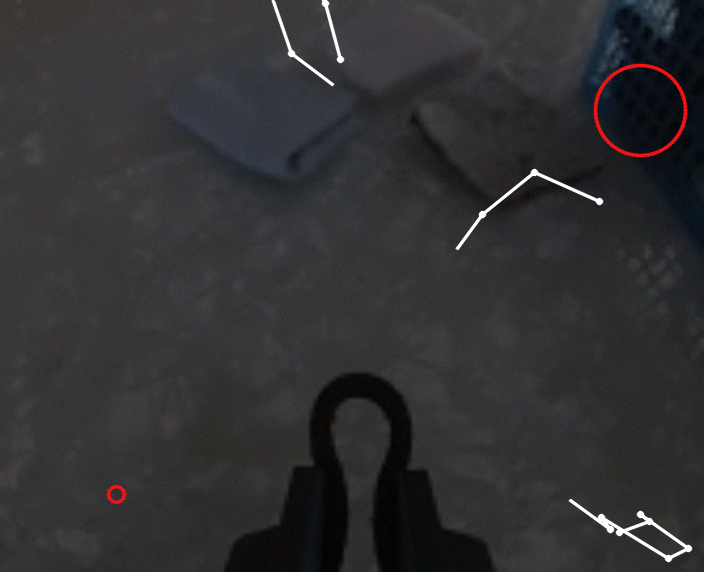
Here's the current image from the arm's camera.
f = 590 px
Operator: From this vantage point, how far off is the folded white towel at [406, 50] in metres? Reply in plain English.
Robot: About 0.324 m from the camera.
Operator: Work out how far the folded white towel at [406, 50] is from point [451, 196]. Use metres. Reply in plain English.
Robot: Roughly 0.101 m in a straight line.
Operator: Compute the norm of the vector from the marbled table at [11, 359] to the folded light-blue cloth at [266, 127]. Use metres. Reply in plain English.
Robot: Somewhere around 0.163 m.
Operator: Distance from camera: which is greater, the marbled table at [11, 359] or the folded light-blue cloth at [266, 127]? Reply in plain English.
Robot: It's the folded light-blue cloth.
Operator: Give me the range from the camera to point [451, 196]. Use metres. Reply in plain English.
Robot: Close to 0.287 m.
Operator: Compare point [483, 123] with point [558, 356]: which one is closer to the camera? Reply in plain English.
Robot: It looks like point [558, 356] is nearer.
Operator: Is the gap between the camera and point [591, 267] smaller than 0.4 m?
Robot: yes
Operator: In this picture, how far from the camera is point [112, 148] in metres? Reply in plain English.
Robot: I'd say 0.275 m.
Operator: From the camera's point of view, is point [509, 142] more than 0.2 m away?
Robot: yes
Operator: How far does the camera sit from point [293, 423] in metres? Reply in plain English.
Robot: Roughly 0.214 m from the viewpoint.
